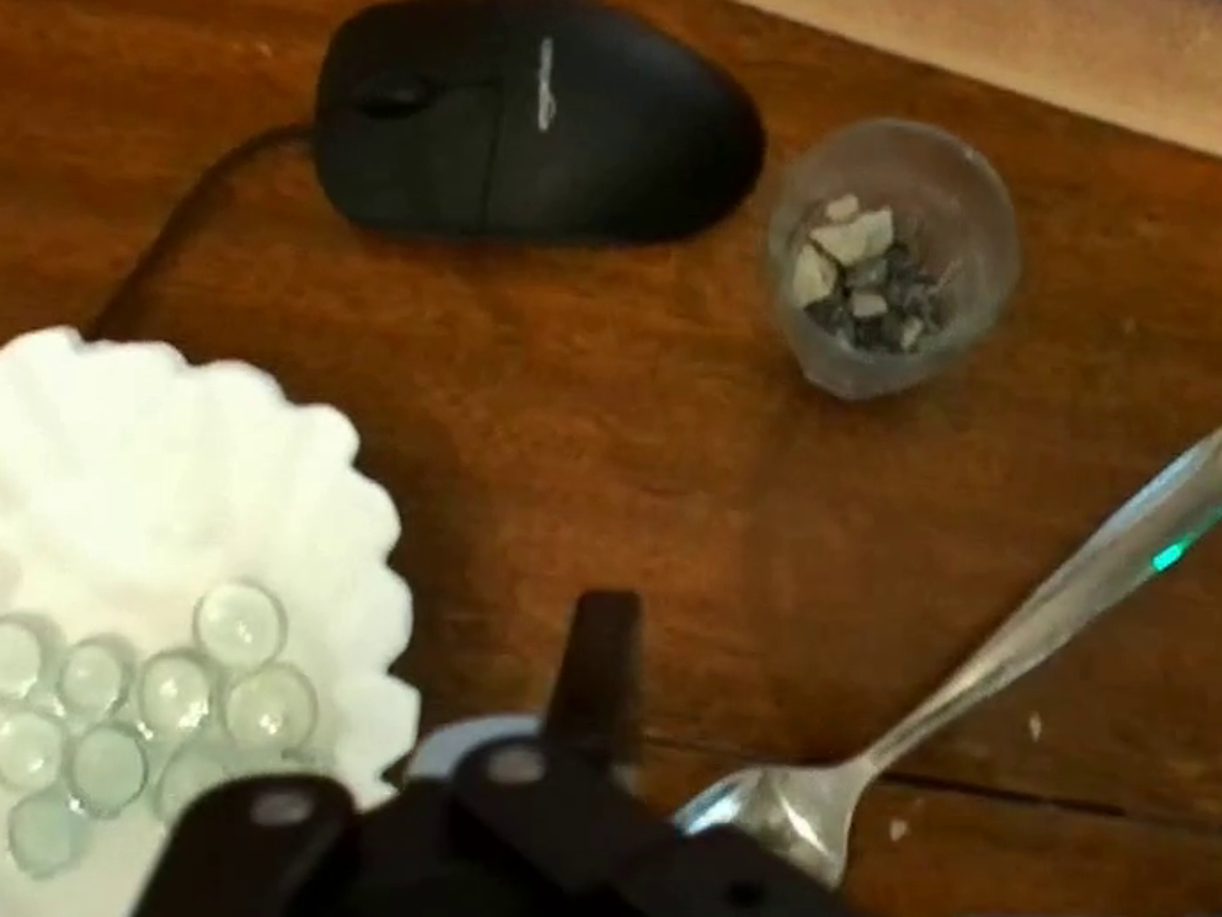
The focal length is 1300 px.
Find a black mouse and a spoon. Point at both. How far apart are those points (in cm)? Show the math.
Black mouse: pixel (523, 119), depth ≈ 29.6 cm
Spoon: pixel (791, 804), depth ≈ 28.7 cm
Offset in the image plane ≈ 16.5 cm
Depth offset = 29.6 - 28.7 = 0.9 cm
Total distance = √(offset in the image plane² + depth offset²) = √(16.5² + 0.9²) = 16.5 cm
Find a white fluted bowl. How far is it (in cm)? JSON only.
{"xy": [71, 480], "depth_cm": 28.5}
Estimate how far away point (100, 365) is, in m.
0.267
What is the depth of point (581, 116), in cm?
29.6
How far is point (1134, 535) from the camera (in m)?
0.311
